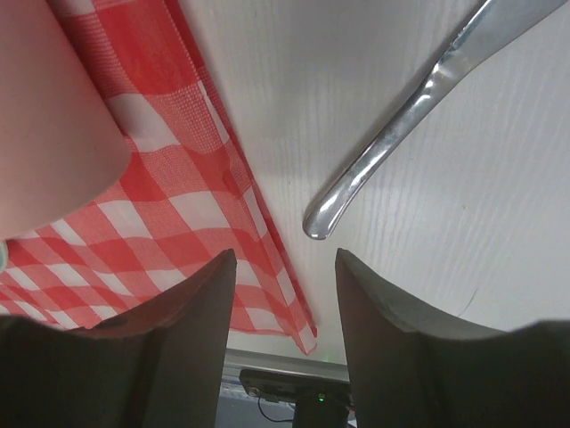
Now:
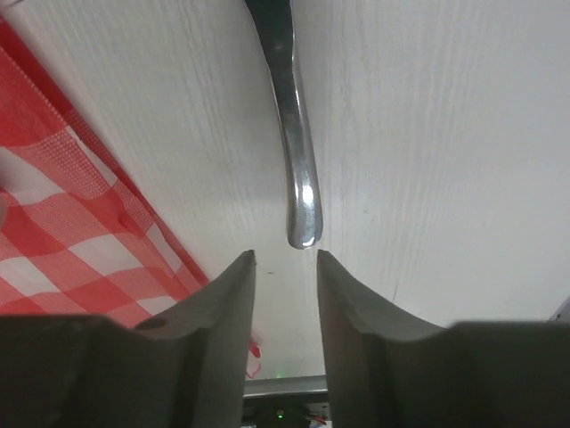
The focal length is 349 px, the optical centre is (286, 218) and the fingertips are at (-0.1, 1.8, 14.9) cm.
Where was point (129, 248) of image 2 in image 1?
[222, 207]
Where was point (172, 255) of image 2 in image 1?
[261, 220]
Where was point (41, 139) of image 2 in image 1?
[175, 90]
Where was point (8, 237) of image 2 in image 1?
[120, 180]
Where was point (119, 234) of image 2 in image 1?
[217, 193]
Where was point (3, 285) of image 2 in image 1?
[105, 224]
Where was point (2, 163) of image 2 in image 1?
[133, 109]
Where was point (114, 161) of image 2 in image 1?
[228, 121]
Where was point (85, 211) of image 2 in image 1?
[191, 166]
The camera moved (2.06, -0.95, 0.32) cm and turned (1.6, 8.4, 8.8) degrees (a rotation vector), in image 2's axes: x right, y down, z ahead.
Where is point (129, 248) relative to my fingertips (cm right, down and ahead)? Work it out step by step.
Match in image 1: (222, 207)
Lens distortion: small
Corrected for the turn = (222, 207) rotated by (-1.6, -8.4, -8.8) degrees = (167, 231)
Parallax in x = 167 - 129 = 38 px
Pixels from centre = 167 - 286 = -119 px
Depth = (focal length · move right - pixels from centre · move ahead) / parallax = (349 · 2.06 - (-119) · 0.32) / 38 = (718.94 - (-38.08)) / 38 = 757.02 / 38 = 19.9 cm
Right of the camera = (x - centre x) · depth / focal length = (129 - 286) · 19.9 / 349 = -9.0 cm
Down from the camera = (y - centre y) · depth / focal length = (248 - 218) · 19.9 / 349 = 1.7 cm
Offset = (right, down, depth) - fingertips = (-9.0, 1.7, 19.9) - (-0.1, 1.8, 14.9) = (-8.9, -0.1, 5.0) cm
Between the fingers? no
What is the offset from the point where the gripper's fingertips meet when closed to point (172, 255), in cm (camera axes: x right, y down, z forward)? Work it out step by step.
Match in image 1: (261, 220)
Lens distortion: small
Corrected for the turn = (261, 220) rotated by (-1.6, -8.4, -8.8) degrees = (210, 238)
Parallax in x = 210 - 172 = 38 px
Pixels from centre = 210 - 286 = -76 px
Depth = (focal length · move right - pixels from centre · move ahead) / parallax = (349 · 2.06 - (-76) · 0.32) / 38 = (718.94 - (-24.32)) / 38 = 743.26 / 38 = 19.6 cm
Right of the camera = (x - centre x) · depth / focal length = (172 - 286) · 19.6 / 349 = -6.4 cm
Down from the camera = (y - centre y) · depth / focal length = (255 - 218) · 19.6 / 349 = 2.1 cm
Offset = (right, down, depth) - fingertips = (-6.4, 2.1, 19.6) - (-0.1, 1.8, 14.9) = (-6.3, 0.3, 4.7) cm
Between the fingers? no
